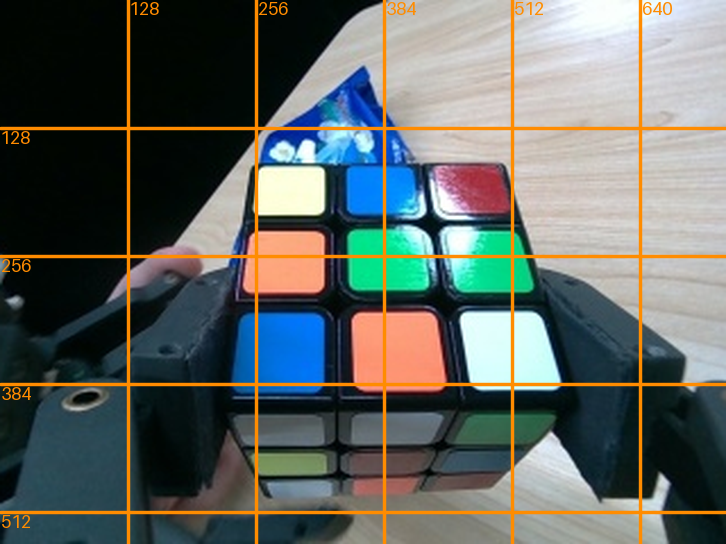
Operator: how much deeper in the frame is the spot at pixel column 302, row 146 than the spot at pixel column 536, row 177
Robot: 81mm
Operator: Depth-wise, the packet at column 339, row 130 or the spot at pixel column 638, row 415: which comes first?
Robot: the spot at pixel column 638, row 415
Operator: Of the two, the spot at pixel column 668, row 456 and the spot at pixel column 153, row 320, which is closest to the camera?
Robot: the spot at pixel column 668, row 456
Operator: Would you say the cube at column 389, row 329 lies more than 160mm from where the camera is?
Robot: no
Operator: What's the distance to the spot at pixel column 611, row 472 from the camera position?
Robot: 75mm
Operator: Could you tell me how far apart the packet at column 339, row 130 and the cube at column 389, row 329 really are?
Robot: 317mm
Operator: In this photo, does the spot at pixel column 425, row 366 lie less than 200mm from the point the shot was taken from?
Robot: yes
